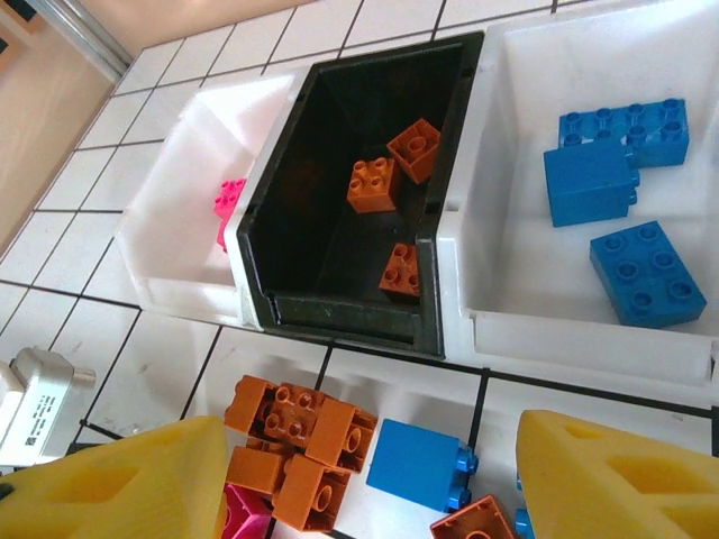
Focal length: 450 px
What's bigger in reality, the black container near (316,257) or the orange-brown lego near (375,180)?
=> The black container
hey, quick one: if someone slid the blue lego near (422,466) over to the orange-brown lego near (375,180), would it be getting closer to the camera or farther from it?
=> Farther
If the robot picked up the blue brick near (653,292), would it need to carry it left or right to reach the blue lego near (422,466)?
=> Left
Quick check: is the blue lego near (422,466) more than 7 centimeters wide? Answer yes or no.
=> No
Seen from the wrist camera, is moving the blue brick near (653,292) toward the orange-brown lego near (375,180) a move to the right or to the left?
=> Left
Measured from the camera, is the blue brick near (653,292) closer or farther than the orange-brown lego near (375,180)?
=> Closer
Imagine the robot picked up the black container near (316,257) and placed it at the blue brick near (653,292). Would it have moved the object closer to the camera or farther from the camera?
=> Closer
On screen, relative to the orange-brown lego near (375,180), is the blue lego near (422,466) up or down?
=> Down
